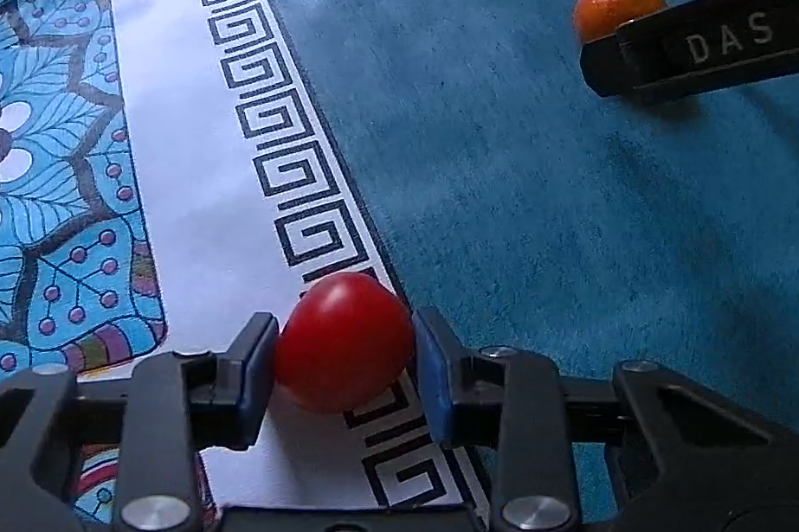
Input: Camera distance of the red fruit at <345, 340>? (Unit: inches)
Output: 5.3 inches or so.
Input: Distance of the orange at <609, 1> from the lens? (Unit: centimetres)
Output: It's roughly 20.6 centimetres from the lens.
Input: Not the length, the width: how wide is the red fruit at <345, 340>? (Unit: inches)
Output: That'd be about 1.3 inches.
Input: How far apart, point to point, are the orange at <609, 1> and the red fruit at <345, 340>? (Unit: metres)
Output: Straight line: 0.151 metres.
